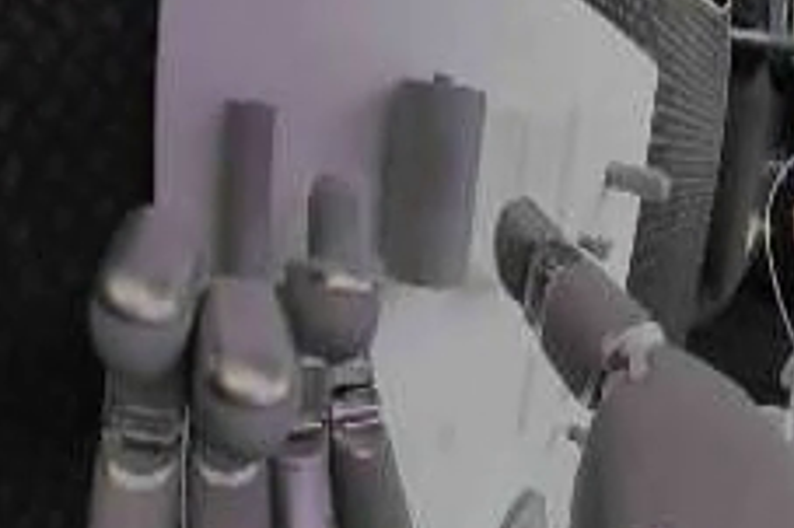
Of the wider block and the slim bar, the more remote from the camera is the wider block.
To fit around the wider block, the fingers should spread 36 mm.
